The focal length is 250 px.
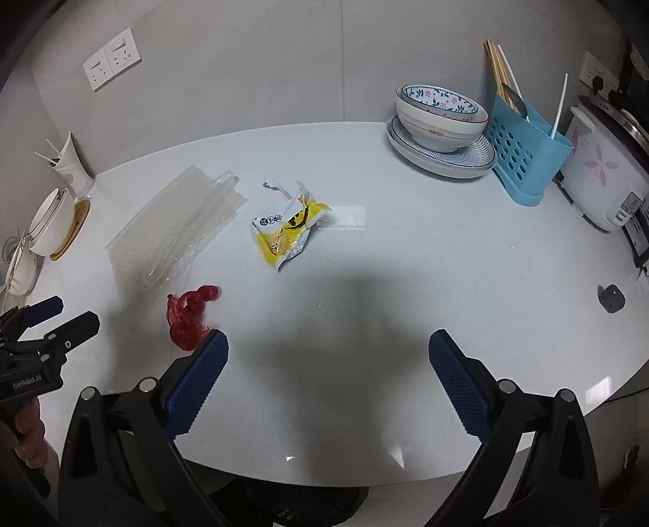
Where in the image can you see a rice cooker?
(604, 170)

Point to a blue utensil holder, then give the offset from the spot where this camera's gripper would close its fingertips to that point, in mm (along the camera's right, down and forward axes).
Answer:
(523,158), offset (292, -199, 140)

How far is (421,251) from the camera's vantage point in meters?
0.277

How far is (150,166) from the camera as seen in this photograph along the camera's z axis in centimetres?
42.4

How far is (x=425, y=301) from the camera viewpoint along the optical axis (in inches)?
9.69

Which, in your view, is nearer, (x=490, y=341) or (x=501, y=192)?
(x=490, y=341)

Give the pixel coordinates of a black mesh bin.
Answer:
[300, 504]

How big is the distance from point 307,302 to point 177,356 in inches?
6.33

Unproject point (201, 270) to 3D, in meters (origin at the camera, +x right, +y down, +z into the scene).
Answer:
(-0.158, 0.006, 0.278)

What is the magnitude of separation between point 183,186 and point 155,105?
227mm

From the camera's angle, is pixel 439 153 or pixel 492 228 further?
pixel 439 153

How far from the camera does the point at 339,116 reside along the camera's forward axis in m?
0.418

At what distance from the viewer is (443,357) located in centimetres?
9.1

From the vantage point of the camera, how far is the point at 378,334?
23.2 cm

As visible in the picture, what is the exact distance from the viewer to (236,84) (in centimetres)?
34.5

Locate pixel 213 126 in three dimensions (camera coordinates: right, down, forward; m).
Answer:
(-0.243, -0.289, 0.421)

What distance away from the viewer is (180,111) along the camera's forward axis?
1.229 ft

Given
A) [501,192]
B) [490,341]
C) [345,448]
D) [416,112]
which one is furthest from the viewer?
[501,192]

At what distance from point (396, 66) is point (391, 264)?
34.6 cm

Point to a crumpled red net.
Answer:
(188, 316)

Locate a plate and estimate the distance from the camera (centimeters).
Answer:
(433, 161), 30.2 centimeters

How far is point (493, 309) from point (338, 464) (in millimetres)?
227
